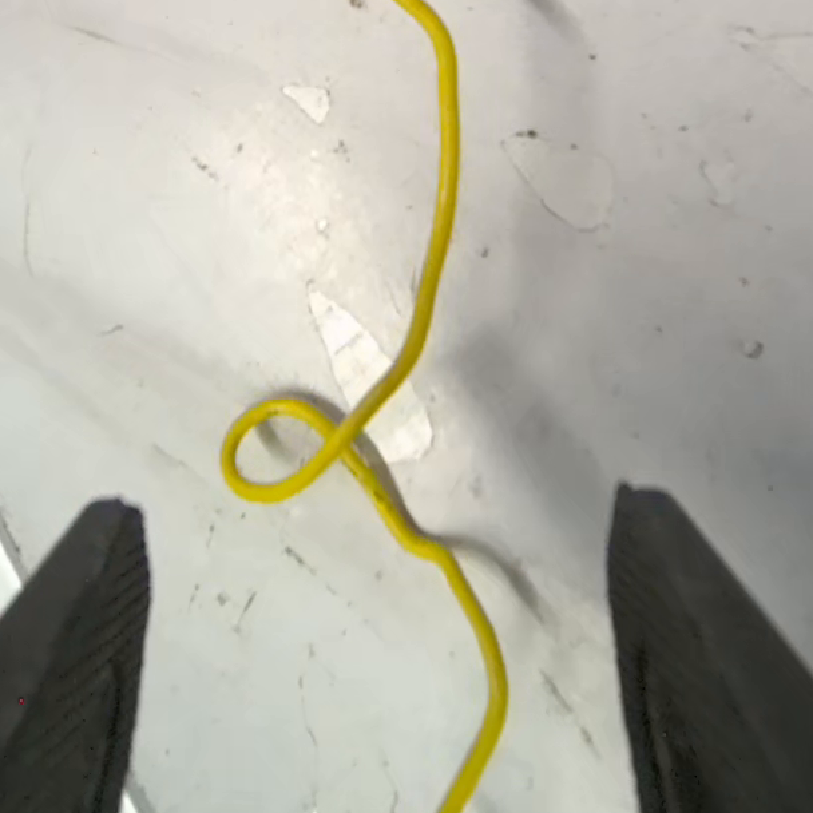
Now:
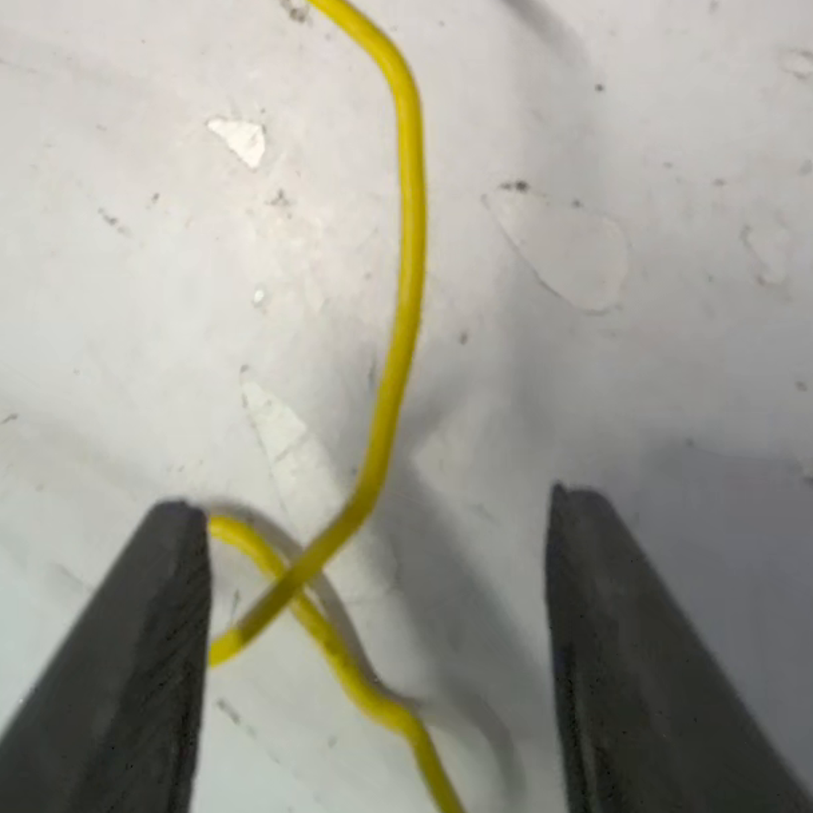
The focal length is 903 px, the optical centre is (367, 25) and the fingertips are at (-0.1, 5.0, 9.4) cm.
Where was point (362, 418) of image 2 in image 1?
[403, 318]
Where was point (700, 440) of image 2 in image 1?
[666, 327]
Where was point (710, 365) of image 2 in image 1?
[675, 269]
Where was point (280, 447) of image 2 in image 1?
[338, 343]
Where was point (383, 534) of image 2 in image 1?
[421, 409]
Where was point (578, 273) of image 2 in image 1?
[574, 200]
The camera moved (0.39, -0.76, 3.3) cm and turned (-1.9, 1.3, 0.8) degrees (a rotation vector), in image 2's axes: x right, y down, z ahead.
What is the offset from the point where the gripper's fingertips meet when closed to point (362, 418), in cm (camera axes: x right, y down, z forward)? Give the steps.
Same point in image 1: (403, 318)
Lens distortion: small
Without the rotation = (403, 318) rotated by (1.9, -1.3, -0.8) degrees = (386, 285)
Shift in y = 285 - 418 = -133 px
Pixels from centre = 285 - 25 = 260 px
Depth = (focal length × move down - pixels from centre × move ahead) / shift = (903 × (-0.76) - 260 × 3.3) / (-133) = (-686.28 - 858) / (-133) = -1544.28 / (-133) = 11.6 cm
Right of the camera ≈ -0.1 cm
Down from the camera ≈ 4.7 cm
From the fingertips = (right, down, depth) - fingertips = (-0.1, 4.7, 11.6) - (-0.1, 5.0, 9.4) = (0.0, -0.3, 2.2) cm
If I closed now, would that point be between the fingertips? no
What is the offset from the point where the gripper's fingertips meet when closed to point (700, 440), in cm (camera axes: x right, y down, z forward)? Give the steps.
Same point in image 1: (666, 327)
Lens distortion: small
Without the rotation = (666, 327) rotated by (1.9, -1.3, -0.8) degrees = (644, 288)
Shift in y = 288 - 440 = -152 px
Pixels from centre = 288 - 25 = 263 px
Depth = (focal length × move down - pixels from centre × move ahead) / shift = (903 × (-0.76) - 263 × 3.3) / (-152) = (-686.28 - 867.9) / (-152) = -1554.18 / (-152) = 10.2 cm
Right of the camera ≈ 3.8 cm
Down from the camera ≈ 4.4 cm
From the fingertips = (right, down, depth) - fingertips = (3.8, 4.4, 10.2) - (-0.1, 5.0, 9.4) = (3.9, -0.6, 0.8) cm
If I closed now, would that point be between the fingertips? maybe
